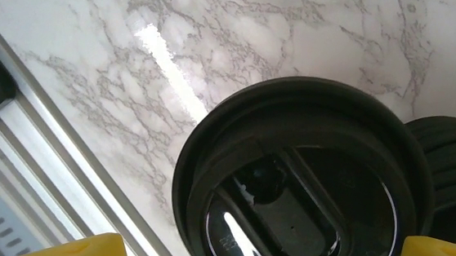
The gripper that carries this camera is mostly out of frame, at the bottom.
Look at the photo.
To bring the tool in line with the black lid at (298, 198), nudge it right.
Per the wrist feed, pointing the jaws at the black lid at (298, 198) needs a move up.
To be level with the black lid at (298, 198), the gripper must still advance 7 mm.
